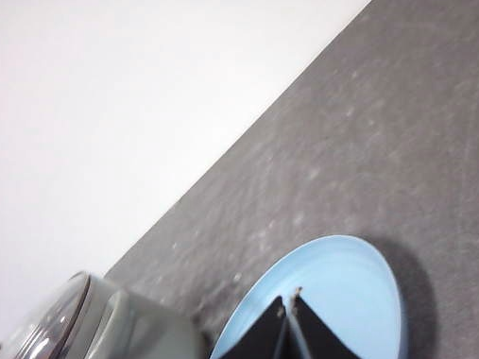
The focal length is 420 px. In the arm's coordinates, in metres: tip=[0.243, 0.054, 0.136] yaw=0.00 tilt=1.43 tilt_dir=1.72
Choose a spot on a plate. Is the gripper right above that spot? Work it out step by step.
Plate: pixel (356, 292)
Spot straight below the gripper: below the image
Gap right in the image ≈ -0.043 m
Gap up in the image ≈ 0.131 m
Image right, in the arm's axes = (cos(yaw), sin(yaw)) = (cos(0.00), sin(0.00)) = (1.000, 0.000)
Image up, in the arm's axes = (-sin(yaw), cos(yaw)) = (0.000, 1.000)
Move = gap right × image right + gap up × image up = -0.043 × (1.000, 0.000) + 0.131 × (0.000, 1.000) = (-0.043, 0.131) m
Goal = tip + move = (0.243, 0.054) + (-0.043, 0.131) = (0.200, 0.185) m
Length of the move = √((-0.043)² + 0.131²) = 0.138 m
Lined up (within 0.02 m)? 0.138 ≥ 0.02, so no
